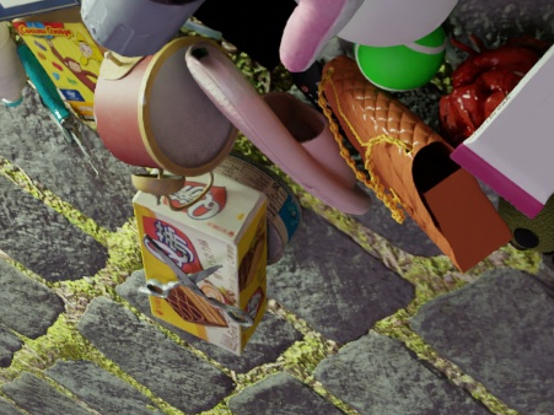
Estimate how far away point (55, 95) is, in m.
1.08
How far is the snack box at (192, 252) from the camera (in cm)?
109.4
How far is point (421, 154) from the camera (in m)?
0.80
